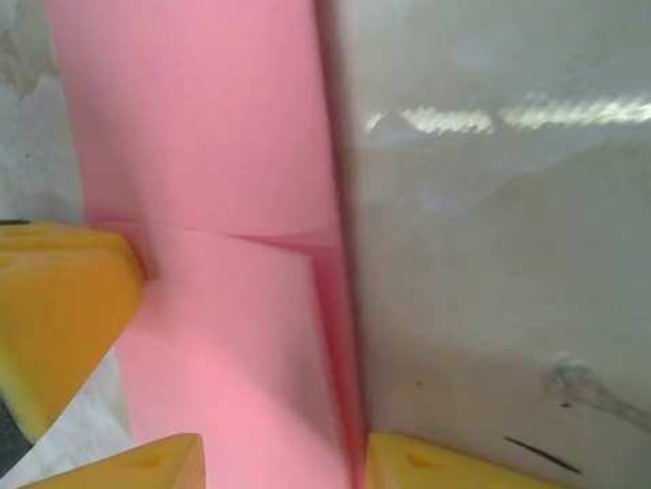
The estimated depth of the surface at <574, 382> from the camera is seven centimetres.
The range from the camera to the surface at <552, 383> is seven centimetres.
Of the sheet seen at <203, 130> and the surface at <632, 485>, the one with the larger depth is the sheet seen at <203, 130>.
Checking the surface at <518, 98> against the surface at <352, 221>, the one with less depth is the surface at <518, 98>.
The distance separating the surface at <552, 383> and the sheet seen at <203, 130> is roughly eight centimetres.
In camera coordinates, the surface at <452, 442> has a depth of eight centimetres.
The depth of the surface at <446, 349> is eight centimetres.
